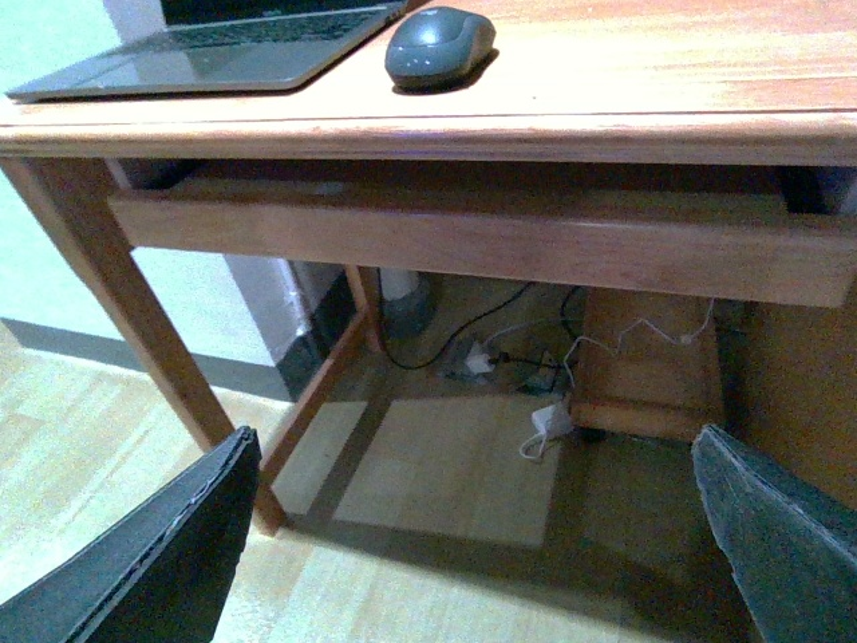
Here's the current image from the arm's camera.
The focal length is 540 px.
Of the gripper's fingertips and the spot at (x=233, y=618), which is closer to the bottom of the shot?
the spot at (x=233, y=618)
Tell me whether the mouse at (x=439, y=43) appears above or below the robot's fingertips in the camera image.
above
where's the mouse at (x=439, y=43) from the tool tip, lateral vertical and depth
left by 0.003 m, up by 0.059 m, forward by 0.263 m
